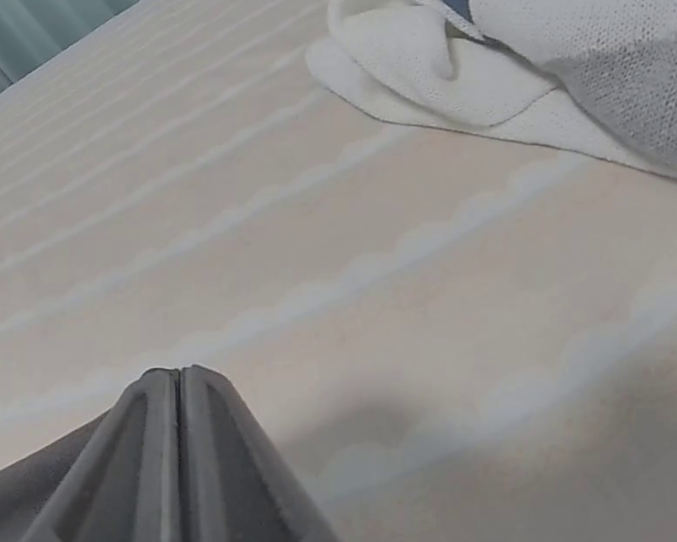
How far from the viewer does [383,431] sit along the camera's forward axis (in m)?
0.169

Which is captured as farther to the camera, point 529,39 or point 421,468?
point 529,39

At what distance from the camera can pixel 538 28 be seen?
0.183 meters

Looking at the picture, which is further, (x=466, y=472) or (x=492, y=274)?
(x=492, y=274)

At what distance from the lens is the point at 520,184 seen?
208 millimetres

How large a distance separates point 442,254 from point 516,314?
4.1cm

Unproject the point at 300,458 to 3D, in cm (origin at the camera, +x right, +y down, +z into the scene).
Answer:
(-1.1, 6.9, 17.1)

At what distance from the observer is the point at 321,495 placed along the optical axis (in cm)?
16.1

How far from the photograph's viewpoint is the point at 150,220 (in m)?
0.290

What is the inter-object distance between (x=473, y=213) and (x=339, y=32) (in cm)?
12.0

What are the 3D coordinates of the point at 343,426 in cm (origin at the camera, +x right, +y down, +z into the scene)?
(0.4, 5.7, 17.4)

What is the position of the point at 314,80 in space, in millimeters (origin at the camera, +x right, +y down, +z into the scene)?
(-12, -137, 319)

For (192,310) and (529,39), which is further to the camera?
(192,310)

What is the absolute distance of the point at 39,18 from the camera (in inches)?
39.38

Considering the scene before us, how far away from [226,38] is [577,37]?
0.384 m

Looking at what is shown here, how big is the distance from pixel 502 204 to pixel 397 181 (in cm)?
5.4

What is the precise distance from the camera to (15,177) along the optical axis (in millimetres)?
440

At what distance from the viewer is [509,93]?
215 mm

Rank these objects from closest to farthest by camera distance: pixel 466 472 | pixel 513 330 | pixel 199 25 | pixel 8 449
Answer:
1. pixel 466 472
2. pixel 513 330
3. pixel 8 449
4. pixel 199 25

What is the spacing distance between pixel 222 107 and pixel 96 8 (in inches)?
43.86

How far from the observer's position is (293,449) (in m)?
0.174

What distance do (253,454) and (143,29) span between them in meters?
0.766

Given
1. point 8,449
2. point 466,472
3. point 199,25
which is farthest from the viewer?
point 199,25
